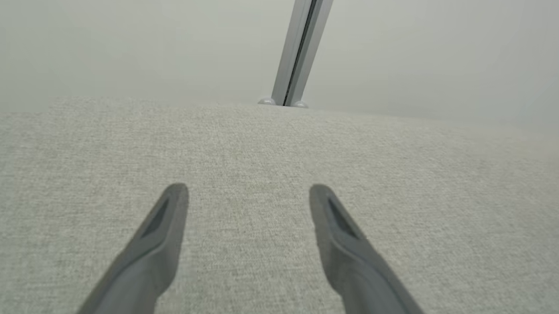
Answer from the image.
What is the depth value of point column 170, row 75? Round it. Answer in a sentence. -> Looking through the camera, point column 170, row 75 is about 23 inches away.
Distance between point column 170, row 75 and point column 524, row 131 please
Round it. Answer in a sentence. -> The actual distance between point column 170, row 75 and point column 524, row 131 is close to 22 inches.
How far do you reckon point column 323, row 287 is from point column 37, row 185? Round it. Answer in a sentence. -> Between point column 323, row 287 and point column 37, row 185, the distance is 6 inches.
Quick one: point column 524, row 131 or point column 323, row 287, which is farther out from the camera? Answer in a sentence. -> In terms of distance to the camera, between point column 323, row 287 and point column 524, row 131 the larger belongs to point column 524, row 131.
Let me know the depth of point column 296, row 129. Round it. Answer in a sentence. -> The photo places point column 296, row 129 at a depth of 11 inches.
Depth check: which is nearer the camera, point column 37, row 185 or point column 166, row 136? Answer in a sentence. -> Between point column 37, row 185 and point column 166, row 136, the lens is nearest to point column 37, row 185.
